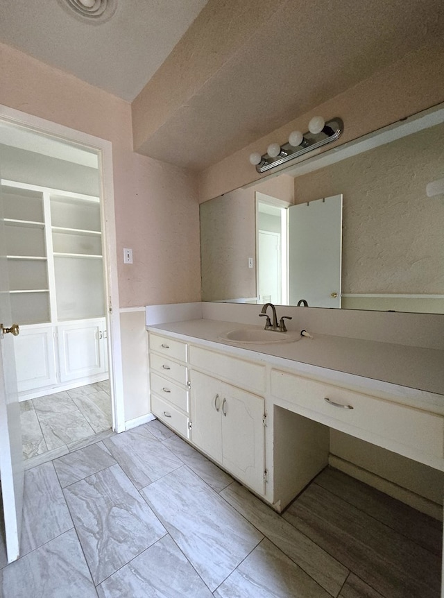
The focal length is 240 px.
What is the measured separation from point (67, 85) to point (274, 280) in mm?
1821

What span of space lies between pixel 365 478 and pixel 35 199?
3.58m

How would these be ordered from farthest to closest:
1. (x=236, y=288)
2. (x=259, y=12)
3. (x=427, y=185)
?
1. (x=236, y=288)
2. (x=427, y=185)
3. (x=259, y=12)

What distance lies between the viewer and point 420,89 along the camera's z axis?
3.39 ft

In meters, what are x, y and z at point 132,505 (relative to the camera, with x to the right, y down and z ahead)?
(-0.45, 1.03, 1.22)

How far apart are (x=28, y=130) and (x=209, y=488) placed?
2.30m

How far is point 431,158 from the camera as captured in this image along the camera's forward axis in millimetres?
1085

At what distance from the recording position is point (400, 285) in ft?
3.88

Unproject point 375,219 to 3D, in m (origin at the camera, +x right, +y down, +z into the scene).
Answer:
(0.79, -0.41, 1.25)

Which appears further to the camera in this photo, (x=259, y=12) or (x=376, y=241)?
(x=376, y=241)

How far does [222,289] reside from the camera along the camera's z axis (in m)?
2.12

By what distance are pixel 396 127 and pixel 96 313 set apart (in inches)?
122

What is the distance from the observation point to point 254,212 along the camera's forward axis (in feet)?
5.99

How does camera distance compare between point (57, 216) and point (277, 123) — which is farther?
point (57, 216)

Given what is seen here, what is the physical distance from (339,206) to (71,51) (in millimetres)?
1750

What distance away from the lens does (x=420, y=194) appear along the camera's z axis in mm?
1115

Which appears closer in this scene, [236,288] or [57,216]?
[236,288]

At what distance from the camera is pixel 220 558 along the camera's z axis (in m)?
0.97

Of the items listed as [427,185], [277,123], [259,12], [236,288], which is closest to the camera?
[259,12]

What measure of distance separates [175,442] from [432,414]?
1.53m

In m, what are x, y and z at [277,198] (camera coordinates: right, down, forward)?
(0.38, -0.69, 1.68)

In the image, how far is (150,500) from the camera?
1.25 meters

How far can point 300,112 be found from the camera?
54.7 inches
